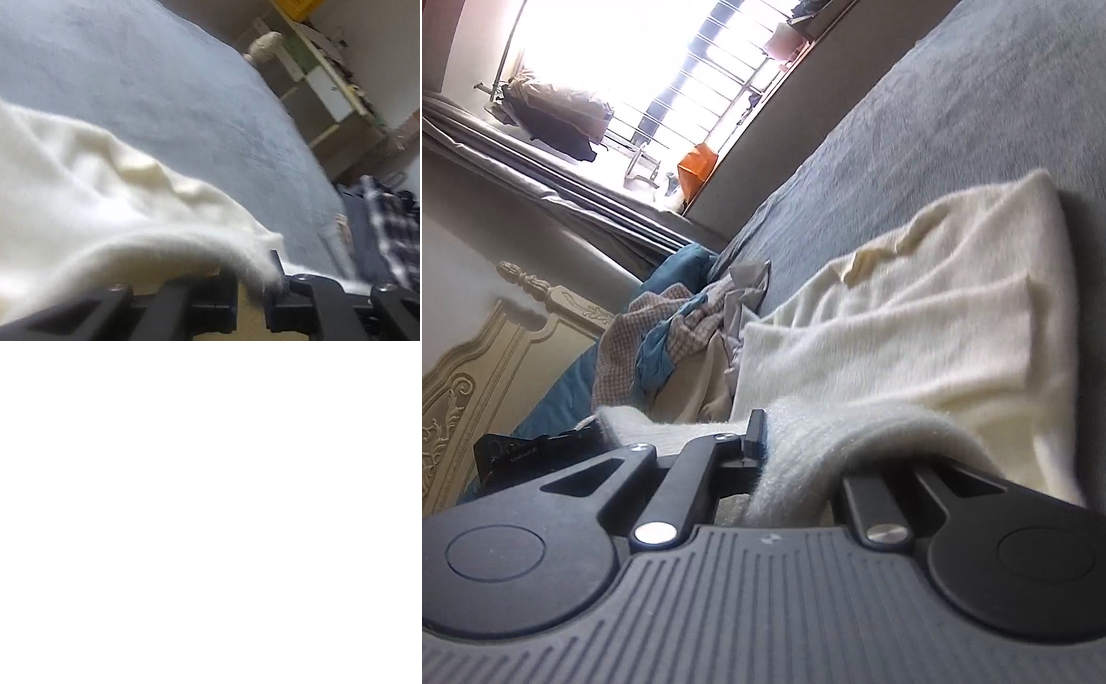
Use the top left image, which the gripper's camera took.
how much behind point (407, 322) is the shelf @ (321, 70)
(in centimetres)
Around 155 centimetres, I think.
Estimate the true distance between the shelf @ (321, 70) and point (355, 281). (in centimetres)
Just about 119 centimetres.
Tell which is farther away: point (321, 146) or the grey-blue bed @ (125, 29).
Point (321, 146).
